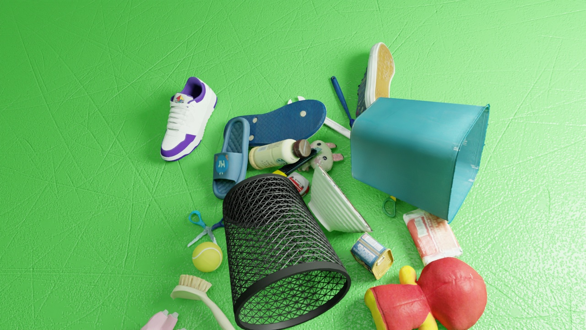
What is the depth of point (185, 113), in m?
1.068
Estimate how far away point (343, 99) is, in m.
1.059
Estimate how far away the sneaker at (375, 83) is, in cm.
105.1
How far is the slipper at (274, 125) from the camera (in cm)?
105.7
